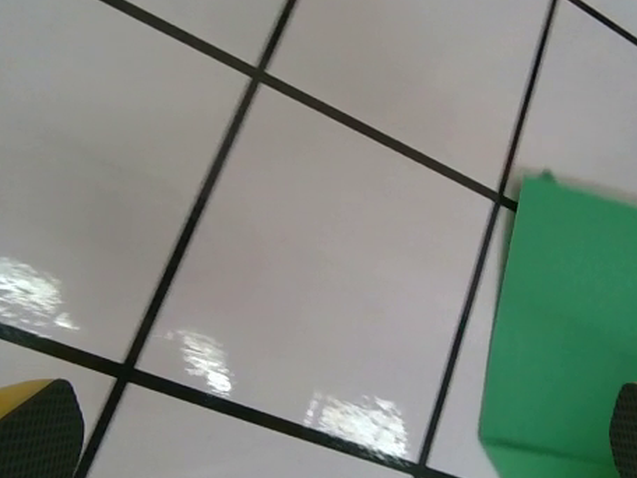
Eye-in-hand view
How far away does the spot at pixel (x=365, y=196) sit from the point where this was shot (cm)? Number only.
18.8

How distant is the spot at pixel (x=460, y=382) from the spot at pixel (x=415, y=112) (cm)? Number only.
9.7

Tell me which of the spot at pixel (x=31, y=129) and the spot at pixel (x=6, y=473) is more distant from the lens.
spot at pixel (x=31, y=129)

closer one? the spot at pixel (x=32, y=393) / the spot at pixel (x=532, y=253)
spot at pixel (x=32, y=393)

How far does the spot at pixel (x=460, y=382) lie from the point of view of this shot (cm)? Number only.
19.3

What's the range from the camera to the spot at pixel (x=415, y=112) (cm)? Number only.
19.8

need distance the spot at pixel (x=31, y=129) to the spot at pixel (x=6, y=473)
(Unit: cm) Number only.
10.8

